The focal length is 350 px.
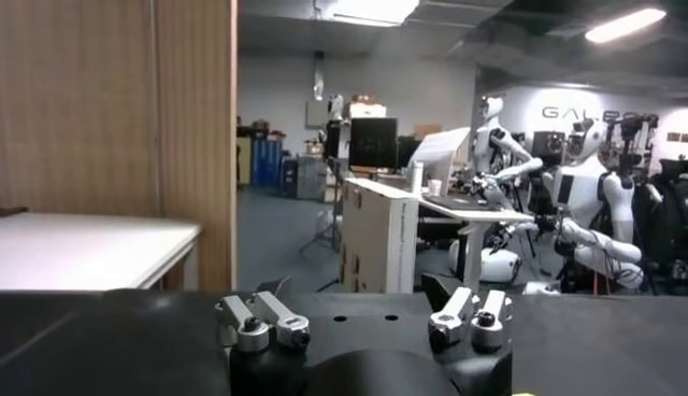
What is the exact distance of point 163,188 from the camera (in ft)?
4.316

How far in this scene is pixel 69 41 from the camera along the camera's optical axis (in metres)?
1.181

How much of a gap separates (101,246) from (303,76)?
5.913 metres

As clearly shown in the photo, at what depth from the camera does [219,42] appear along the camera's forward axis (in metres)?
1.097

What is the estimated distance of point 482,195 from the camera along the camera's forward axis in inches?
111.47

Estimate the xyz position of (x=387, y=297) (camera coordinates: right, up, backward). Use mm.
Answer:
(76, -175, -634)

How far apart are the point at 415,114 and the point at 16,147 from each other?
18.436 ft

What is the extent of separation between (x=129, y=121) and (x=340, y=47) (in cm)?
545.4

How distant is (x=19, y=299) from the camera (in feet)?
1.789

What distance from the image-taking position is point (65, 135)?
121.8 cm

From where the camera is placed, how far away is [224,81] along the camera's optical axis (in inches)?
42.56

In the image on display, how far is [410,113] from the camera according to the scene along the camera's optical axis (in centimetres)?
614.5

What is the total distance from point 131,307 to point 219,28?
2.935ft

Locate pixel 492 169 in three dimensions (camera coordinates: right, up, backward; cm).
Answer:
(126.8, 25.7, -302.5)

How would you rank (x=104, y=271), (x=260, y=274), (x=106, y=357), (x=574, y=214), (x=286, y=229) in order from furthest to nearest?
(x=286, y=229) > (x=260, y=274) > (x=574, y=214) > (x=104, y=271) > (x=106, y=357)

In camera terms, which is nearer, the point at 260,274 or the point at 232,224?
the point at 232,224

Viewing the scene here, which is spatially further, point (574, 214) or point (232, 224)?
point (574, 214)

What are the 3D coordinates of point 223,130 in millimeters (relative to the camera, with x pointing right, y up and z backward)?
(-377, 212, -1092)

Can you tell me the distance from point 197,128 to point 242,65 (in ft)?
18.082

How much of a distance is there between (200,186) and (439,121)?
5.498 meters

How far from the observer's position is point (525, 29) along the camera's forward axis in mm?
5384

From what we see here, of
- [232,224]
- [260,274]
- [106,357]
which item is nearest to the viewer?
[106,357]

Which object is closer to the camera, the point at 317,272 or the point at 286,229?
the point at 317,272
